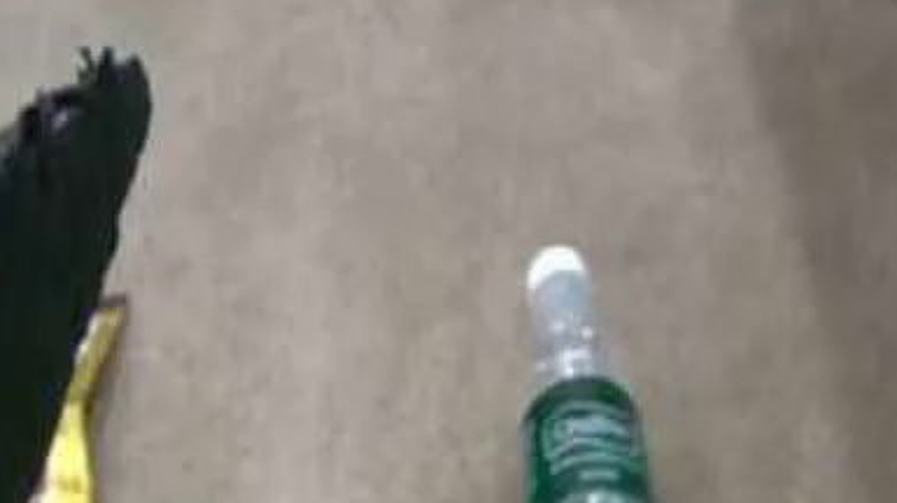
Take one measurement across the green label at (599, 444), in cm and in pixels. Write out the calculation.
Physical size ≈ 5.2 cm
Edge pixels: (526, 457), (641, 437)
Size in pixels = √((641 − 526)² + (457 − 437)²) = 117 px
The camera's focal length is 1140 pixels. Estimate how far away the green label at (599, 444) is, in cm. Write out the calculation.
Depth = focal length × physical size ÷ size in pixels = 1140 × 5.2 ÷ 117 = 50.7 cm
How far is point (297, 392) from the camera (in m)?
0.631
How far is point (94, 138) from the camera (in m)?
0.103
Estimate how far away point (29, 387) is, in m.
0.090
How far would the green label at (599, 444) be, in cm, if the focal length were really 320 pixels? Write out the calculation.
Depth = focal length × physical size ÷ size in pixels = 320 × 5.2 ÷ 117 = 14.2 cm
